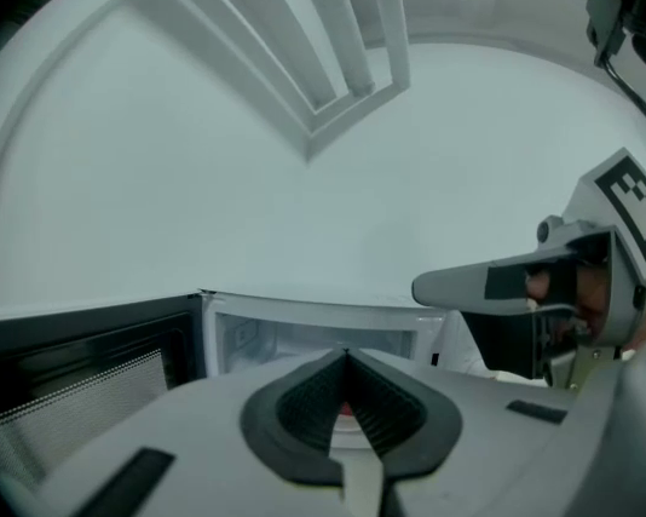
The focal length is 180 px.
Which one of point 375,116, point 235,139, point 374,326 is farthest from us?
point 375,116

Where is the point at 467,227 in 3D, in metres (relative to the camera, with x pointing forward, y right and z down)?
(0.602, 0.580, -0.131)

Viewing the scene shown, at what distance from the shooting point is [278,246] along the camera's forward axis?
745 millimetres

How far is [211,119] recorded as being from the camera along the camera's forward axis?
1.351ft

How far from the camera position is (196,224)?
42.3cm

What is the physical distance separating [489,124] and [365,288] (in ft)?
3.356

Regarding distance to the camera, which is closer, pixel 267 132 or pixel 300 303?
pixel 300 303

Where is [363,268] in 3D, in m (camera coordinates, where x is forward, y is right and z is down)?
(0.762, 0.172, 0.041)

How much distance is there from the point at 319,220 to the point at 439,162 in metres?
0.610

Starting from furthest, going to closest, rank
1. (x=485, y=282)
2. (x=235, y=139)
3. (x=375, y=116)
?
(x=375, y=116), (x=235, y=139), (x=485, y=282)

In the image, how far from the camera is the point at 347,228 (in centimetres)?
80.1

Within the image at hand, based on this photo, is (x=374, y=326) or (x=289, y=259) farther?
(x=289, y=259)

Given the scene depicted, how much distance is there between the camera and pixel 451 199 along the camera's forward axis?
632 millimetres

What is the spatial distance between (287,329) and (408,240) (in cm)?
56.6

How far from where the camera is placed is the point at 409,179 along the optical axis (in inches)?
27.85

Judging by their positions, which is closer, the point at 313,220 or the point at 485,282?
the point at 485,282

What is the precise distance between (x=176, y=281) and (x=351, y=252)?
0.630 metres

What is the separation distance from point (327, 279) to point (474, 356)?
26.85 inches

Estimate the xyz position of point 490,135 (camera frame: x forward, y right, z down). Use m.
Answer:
(0.557, 0.773, -0.599)

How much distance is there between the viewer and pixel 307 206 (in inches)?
34.72

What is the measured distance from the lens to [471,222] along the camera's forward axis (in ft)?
1.958

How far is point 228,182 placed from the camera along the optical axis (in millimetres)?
502

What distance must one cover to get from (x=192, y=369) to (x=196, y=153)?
1.599 ft
